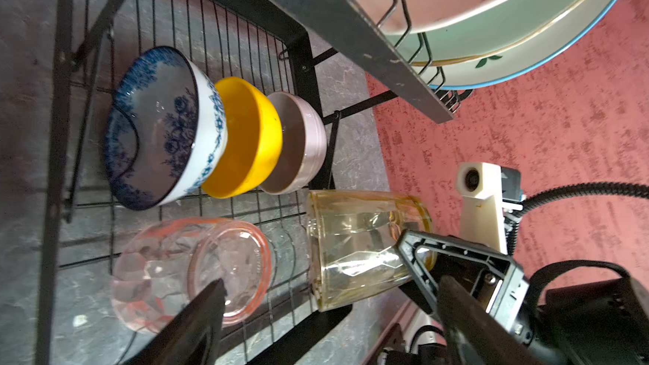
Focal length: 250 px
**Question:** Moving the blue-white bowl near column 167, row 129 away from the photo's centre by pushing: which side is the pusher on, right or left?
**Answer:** right

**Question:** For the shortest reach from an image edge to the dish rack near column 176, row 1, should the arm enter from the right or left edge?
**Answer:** left

